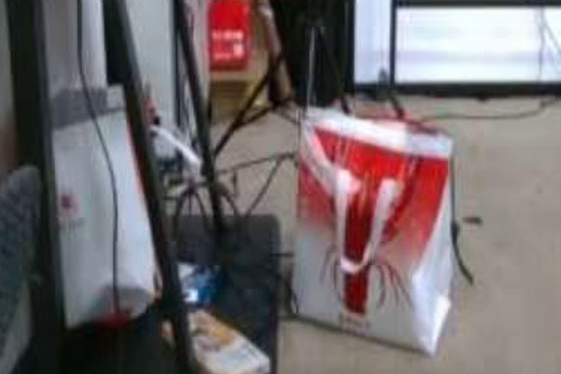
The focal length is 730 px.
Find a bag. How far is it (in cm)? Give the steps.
Pixel: (375, 204)
Edge pixels: (296, 228), (450, 234)
Size in the image = sqrt((450 - 296)^2 + (234 - 228)^2) = 154 px
Physical size ≈ 29.2 cm
Depth = focal length * physical size / size in the image = 730 * 29.2 / 154 = 138.4 cm
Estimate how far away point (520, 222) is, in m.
1.909
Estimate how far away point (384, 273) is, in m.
1.356
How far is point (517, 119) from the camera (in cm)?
271.0
